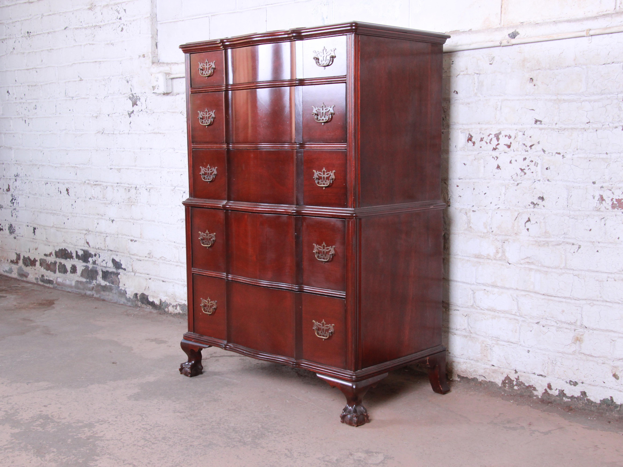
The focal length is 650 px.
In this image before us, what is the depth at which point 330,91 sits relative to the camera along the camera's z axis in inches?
96.6

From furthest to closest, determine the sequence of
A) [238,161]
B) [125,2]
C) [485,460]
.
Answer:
[125,2] > [238,161] > [485,460]

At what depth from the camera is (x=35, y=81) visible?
503 cm

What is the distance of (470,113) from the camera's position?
2.86 m

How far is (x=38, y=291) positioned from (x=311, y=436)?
3269 mm

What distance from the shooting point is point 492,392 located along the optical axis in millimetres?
2873

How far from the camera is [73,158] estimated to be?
481 centimetres

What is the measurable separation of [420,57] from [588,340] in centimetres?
133

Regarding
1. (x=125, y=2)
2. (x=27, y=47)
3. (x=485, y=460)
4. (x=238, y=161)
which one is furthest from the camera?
(x=27, y=47)

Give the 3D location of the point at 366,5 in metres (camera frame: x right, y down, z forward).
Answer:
(0.26, -1.09, 3.11)

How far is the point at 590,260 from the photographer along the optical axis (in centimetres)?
259

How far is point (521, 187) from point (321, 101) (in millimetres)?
941

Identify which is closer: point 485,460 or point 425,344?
point 485,460

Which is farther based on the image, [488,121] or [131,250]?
[131,250]

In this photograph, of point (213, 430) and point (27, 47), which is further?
point (27, 47)

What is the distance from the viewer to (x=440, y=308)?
9.40ft

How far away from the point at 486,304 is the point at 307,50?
135 centimetres

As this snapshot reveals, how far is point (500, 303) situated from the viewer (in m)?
2.85

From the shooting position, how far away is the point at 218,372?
3.18 meters

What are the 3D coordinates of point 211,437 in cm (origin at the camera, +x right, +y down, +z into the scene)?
(-38, 77, 245)

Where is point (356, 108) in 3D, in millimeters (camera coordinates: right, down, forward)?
(166, -465, 2401)

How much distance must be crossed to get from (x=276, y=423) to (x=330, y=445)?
28 centimetres

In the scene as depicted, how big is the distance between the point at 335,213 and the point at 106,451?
3.97 feet
